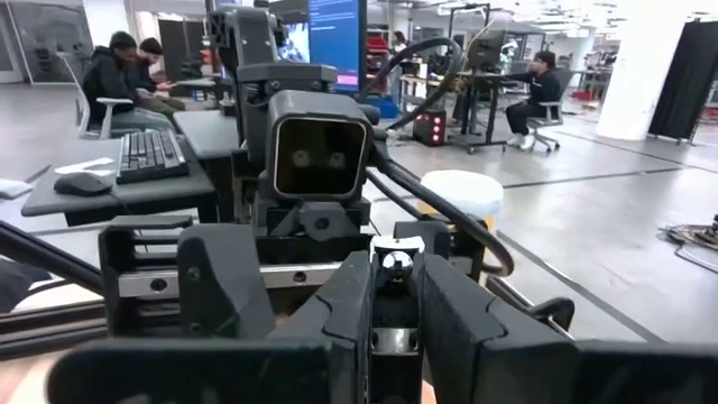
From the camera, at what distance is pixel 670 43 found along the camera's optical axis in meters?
4.874

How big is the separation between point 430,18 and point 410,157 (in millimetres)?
2333

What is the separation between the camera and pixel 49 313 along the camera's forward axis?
50.5 centimetres

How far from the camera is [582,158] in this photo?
15.759 ft

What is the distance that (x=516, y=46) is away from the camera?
207.64 inches

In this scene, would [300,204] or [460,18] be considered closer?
[300,204]

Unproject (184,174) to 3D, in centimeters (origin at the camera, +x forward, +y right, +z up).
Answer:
(90.8, -43.4, 7.2)

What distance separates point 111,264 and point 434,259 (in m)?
0.134

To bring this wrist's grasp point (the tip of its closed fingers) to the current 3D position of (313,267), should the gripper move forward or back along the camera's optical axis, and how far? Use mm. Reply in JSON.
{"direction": "forward", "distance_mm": 68}

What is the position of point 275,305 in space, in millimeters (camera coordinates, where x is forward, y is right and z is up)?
(182, -42, -51)

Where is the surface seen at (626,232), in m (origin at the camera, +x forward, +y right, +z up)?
(2.854, 2.105, -0.230)

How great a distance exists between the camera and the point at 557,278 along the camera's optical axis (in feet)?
7.296

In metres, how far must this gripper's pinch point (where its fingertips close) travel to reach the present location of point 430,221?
0.076

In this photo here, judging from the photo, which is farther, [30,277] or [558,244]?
[558,244]

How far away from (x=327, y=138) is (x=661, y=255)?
3.195 meters

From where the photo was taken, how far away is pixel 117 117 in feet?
10.045

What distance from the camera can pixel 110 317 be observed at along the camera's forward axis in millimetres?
154

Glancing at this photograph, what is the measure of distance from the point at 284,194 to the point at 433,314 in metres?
0.121

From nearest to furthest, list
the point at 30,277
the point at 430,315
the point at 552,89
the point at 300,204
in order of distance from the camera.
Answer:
the point at 430,315
the point at 300,204
the point at 30,277
the point at 552,89

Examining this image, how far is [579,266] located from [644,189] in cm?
218.4

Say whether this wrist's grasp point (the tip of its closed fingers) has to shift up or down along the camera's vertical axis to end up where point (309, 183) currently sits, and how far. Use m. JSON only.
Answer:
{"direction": "up", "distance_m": 0.029}

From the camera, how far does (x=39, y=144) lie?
4010mm

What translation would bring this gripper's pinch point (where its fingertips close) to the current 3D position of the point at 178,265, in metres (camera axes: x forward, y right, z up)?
(0.033, -0.081, -0.006)

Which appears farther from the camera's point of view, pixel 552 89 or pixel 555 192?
pixel 552 89

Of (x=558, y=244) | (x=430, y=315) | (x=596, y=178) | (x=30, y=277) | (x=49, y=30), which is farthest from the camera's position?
(x=49, y=30)

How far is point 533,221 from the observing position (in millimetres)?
3008

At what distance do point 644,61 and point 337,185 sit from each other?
6.607 m
